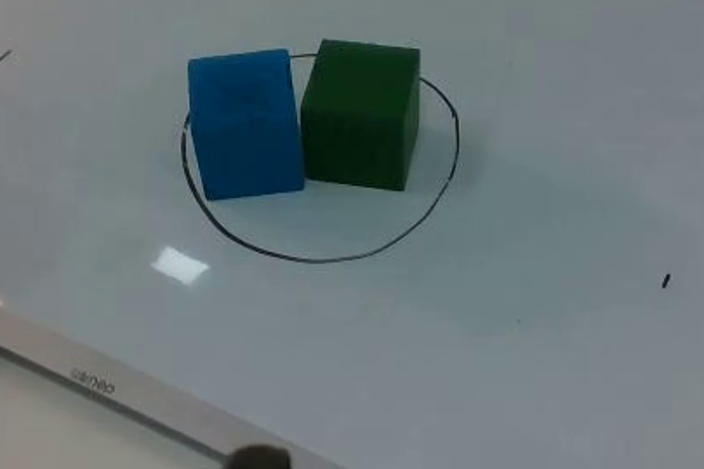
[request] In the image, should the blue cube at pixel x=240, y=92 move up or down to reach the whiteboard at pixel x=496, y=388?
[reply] down
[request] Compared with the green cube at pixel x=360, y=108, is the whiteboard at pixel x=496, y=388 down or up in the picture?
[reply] down
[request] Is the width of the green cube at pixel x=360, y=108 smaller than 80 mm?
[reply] yes
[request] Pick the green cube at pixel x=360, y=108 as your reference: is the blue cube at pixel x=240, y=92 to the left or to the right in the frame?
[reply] left
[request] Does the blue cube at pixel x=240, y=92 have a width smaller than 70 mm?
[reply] yes
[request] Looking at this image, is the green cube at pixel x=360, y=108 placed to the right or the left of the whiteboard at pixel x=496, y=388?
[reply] left
